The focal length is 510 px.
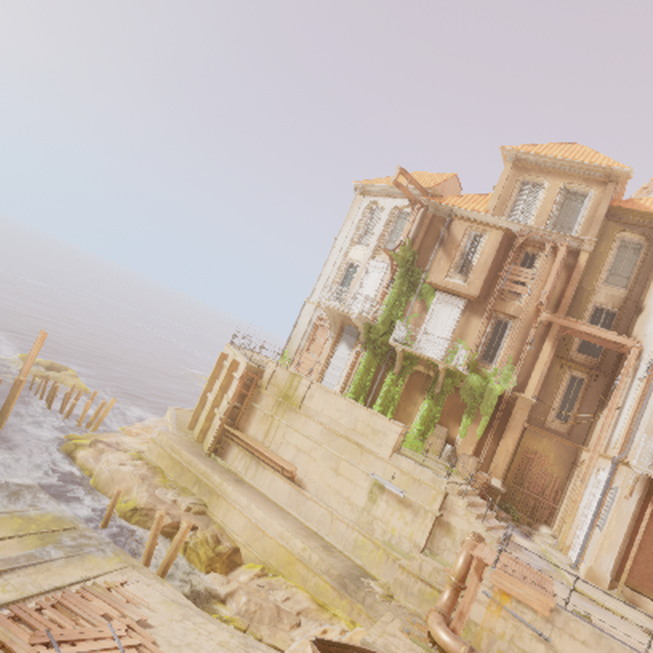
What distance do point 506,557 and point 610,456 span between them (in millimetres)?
7032

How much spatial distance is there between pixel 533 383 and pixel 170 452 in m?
18.0

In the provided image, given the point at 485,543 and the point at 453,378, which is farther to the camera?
the point at 453,378

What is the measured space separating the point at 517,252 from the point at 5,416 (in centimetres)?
2732

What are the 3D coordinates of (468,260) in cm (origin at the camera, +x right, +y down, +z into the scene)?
(762, -365, 2800)

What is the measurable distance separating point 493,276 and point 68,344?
4840 cm

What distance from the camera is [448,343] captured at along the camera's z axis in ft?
89.8

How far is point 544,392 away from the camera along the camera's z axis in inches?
1058

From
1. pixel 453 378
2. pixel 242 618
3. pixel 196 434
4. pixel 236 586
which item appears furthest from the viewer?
pixel 196 434

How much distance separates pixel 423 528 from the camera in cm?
2026

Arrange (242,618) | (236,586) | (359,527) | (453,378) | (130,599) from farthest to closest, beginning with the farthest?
(453,378) → (359,527) → (236,586) → (242,618) → (130,599)

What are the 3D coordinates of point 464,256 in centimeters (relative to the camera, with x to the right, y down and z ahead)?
(738, -379, 2773)

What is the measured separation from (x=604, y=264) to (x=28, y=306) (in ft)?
232

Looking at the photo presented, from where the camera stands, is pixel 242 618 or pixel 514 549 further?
pixel 514 549

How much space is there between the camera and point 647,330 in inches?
942

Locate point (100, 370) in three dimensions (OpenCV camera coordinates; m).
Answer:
(-23.24, 4.44, 51.65)

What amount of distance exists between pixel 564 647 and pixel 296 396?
1399 cm

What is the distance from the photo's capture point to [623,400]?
922 inches

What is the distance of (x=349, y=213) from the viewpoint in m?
33.3

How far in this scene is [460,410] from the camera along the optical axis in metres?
26.6

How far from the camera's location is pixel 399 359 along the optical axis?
27.3 m

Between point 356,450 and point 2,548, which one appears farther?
point 356,450

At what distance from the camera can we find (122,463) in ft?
81.5
